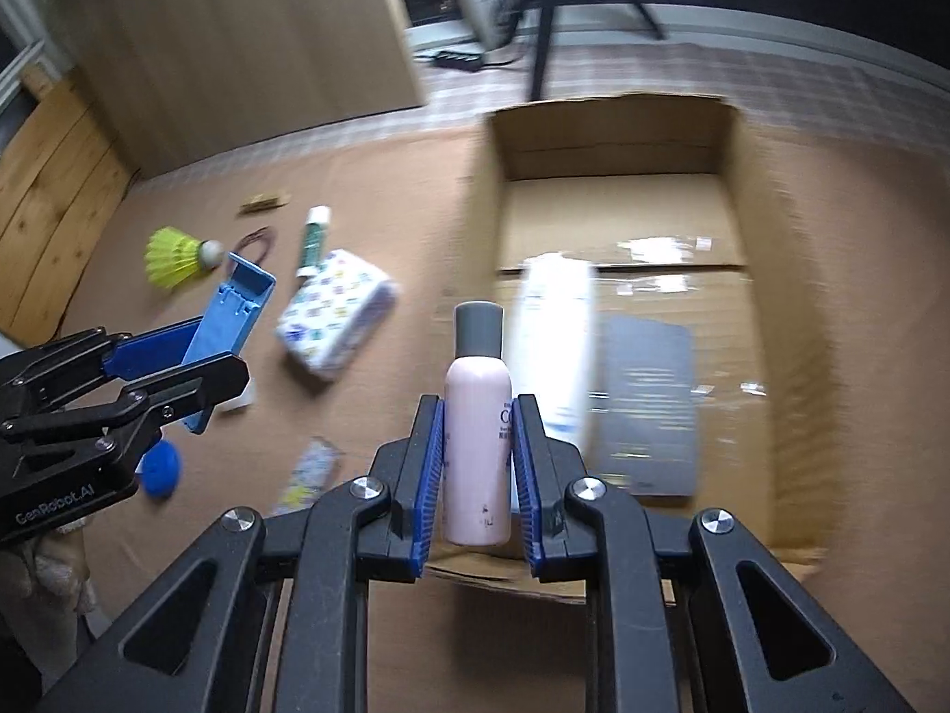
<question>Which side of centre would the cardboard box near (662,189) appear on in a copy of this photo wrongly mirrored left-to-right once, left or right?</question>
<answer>left</answer>
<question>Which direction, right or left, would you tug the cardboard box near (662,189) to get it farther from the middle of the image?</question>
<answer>right</answer>
